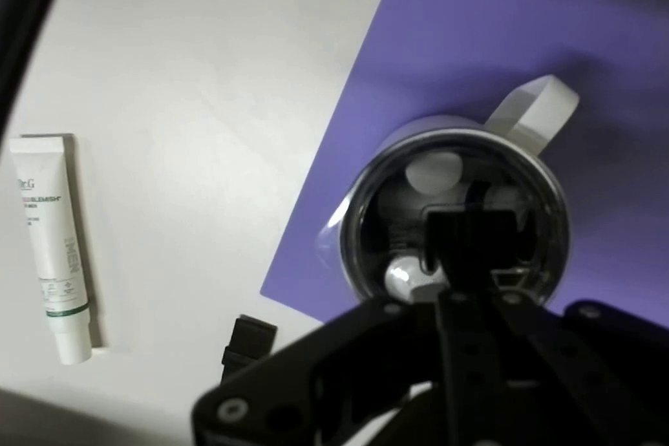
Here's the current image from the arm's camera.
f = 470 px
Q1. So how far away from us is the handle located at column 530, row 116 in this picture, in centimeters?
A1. 17.6 cm.

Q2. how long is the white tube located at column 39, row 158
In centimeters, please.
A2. 14.3 cm.

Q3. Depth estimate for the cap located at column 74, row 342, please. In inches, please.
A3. 11.9 in.

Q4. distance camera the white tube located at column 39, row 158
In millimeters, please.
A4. 278 mm.

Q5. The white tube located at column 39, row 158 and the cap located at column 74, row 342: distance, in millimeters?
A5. 117 mm.

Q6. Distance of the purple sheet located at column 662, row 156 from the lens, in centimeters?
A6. 25.6 cm.

